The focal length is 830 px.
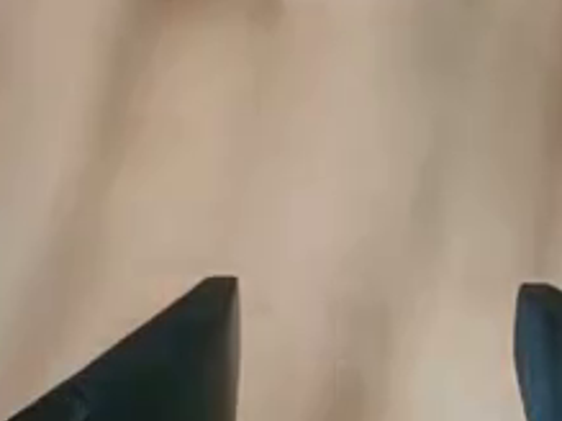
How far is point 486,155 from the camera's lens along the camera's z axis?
11.35 inches

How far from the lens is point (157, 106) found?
30.5cm

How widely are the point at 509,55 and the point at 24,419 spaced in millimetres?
262

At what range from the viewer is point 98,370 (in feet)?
0.265

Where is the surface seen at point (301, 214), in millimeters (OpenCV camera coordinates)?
(7, 1, 288)

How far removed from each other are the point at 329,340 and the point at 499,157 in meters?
0.086

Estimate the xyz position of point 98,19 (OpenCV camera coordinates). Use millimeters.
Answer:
(-70, -74, 318)

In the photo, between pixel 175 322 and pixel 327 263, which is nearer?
pixel 175 322

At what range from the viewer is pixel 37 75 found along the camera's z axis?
0.314m

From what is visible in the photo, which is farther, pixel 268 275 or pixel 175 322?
pixel 268 275

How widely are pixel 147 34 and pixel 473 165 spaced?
5.16 inches

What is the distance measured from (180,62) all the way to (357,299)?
0.361 ft

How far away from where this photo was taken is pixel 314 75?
0.303 metres

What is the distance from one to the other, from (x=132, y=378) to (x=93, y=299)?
214mm

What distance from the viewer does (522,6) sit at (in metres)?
0.304

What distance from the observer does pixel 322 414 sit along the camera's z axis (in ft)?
0.876

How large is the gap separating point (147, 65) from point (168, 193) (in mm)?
52

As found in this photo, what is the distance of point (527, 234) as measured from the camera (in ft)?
0.913

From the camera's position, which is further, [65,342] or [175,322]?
[65,342]

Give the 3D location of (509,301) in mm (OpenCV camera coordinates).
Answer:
(75, 30, 272)

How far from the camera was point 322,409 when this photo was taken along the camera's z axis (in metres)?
0.268
